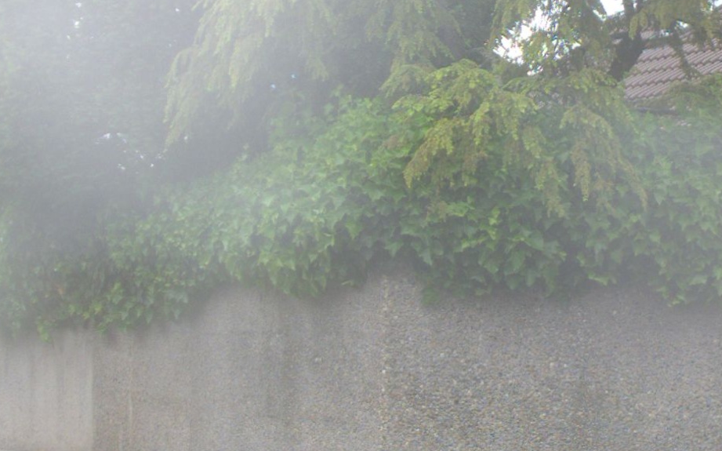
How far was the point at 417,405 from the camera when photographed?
49.9 ft

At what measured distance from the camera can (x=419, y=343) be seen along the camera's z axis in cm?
1520

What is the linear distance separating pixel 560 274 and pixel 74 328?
6261mm

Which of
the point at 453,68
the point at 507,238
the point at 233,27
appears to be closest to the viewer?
the point at 507,238

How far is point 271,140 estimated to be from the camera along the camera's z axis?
702 inches

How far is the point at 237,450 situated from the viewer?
57.5 feet

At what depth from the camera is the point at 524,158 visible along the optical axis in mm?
14977

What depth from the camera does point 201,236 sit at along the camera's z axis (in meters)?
17.4

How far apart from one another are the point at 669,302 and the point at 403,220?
1.75 meters

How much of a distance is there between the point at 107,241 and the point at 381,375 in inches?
175

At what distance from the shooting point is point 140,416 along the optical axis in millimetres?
19199

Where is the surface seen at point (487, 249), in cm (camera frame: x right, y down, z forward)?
(71, 13, 1493)

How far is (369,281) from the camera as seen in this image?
15465mm

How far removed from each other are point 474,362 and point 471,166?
1.17 m

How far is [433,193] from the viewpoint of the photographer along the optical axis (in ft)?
48.7

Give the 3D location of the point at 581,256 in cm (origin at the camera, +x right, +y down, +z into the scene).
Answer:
(124, 17, 1512)

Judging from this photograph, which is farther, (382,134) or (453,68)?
(453,68)

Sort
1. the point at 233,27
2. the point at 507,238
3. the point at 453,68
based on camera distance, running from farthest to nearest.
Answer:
1. the point at 453,68
2. the point at 233,27
3. the point at 507,238

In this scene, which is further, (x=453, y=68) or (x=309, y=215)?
(x=453, y=68)

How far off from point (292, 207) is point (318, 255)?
336mm

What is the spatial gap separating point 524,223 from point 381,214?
801mm

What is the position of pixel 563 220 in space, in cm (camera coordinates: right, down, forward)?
(112, -3, 1492)

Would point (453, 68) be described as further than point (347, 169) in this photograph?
Yes
